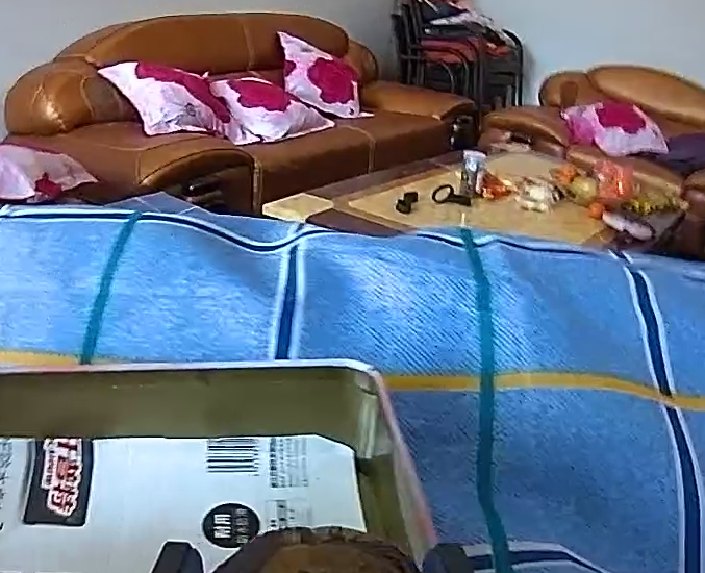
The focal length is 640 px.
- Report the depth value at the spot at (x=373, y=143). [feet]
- 8.5 ft
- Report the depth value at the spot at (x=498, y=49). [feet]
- 11.8 ft
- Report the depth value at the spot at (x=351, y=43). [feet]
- 11.4 ft
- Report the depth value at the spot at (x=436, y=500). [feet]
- 0.7 ft
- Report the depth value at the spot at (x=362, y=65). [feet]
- 11.2 ft
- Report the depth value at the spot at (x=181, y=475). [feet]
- 0.7 ft
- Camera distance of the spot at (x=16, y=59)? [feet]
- 7.0 ft
